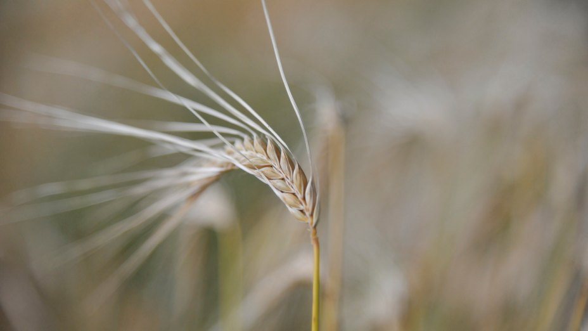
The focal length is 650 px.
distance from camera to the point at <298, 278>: 34.9 centimeters.
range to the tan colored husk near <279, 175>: 26.1 centimeters.
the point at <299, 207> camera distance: 25.9 centimeters.
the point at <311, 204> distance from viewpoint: 25.3 centimeters.
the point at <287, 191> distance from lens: 26.2 centimeters.
